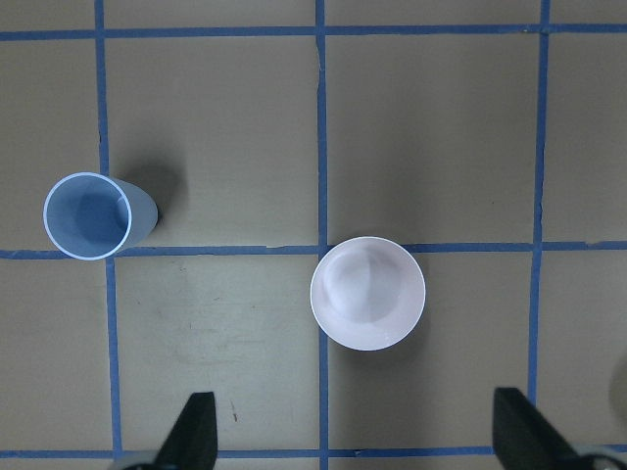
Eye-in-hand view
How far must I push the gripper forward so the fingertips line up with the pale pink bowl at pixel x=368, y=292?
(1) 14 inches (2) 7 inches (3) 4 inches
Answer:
(1) 14 inches
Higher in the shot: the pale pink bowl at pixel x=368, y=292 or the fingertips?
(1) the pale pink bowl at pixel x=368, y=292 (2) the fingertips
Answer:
(1) the pale pink bowl at pixel x=368, y=292
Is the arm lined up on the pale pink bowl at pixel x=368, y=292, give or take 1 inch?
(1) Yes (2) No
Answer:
(2) No
